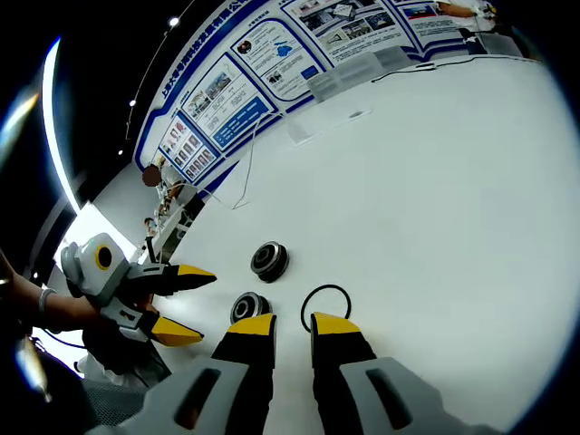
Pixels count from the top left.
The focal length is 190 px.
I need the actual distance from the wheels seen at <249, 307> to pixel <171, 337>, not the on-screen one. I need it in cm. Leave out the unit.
8.3
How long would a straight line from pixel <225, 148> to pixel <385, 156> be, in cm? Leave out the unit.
283.4
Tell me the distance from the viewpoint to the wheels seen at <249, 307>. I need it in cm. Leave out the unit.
16.0
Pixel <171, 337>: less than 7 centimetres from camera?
nope
